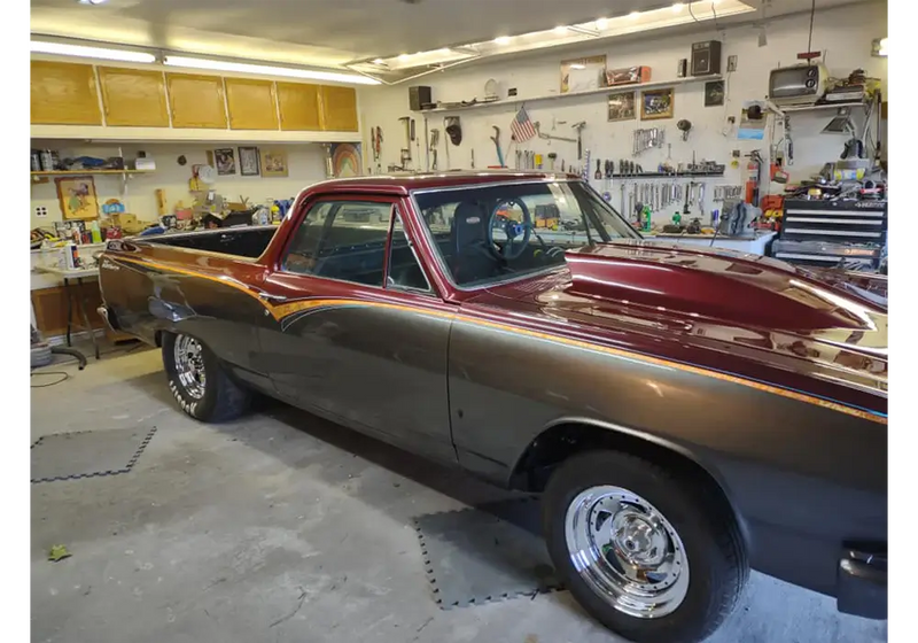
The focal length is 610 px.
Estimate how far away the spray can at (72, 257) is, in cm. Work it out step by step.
Endpoints: (69, 242), (73, 268)
True size ~ 24.3 cm
Size in pixels = sqrt((73 - 69)**2 + (268 - 242)**2) = 26 px
Distance = focal length * true size / size in pixels = 610 * 24.3 / 26 = 570.1 cm
